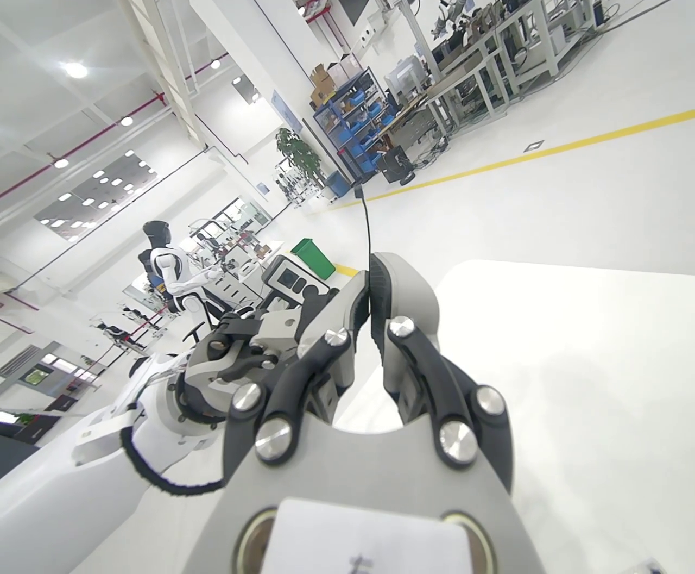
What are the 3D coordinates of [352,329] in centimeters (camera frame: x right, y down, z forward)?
(-0.6, 2.3, 9.3)

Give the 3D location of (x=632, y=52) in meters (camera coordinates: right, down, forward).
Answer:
(2.299, -1.880, 2.081)

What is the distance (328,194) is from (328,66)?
7.349 ft

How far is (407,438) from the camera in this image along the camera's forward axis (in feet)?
0.200

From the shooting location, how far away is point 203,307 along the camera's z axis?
2338 mm

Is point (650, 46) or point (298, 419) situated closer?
point (298, 419)

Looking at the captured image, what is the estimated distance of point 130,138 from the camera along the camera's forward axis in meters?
5.794

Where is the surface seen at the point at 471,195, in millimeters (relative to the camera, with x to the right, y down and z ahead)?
(887, -626, 2081)

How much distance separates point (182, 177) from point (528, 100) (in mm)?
7497

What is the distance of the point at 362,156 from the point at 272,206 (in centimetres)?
344.6

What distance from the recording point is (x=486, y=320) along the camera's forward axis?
387 mm

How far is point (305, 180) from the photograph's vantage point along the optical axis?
19.523 ft

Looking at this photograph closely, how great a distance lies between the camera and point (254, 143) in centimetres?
667.3

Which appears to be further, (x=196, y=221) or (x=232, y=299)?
(x=196, y=221)

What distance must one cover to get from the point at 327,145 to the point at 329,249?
2514 mm

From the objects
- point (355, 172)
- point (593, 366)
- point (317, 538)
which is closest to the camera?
point (317, 538)

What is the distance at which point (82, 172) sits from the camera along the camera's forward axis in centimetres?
536.6

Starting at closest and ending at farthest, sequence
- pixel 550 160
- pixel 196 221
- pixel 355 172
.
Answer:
1. pixel 550 160
2. pixel 355 172
3. pixel 196 221

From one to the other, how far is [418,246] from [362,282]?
196.2cm

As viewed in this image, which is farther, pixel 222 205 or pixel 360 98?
pixel 222 205

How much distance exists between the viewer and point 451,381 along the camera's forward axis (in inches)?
2.82

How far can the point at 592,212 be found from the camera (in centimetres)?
123.5

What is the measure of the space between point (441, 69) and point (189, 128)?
672.3 centimetres
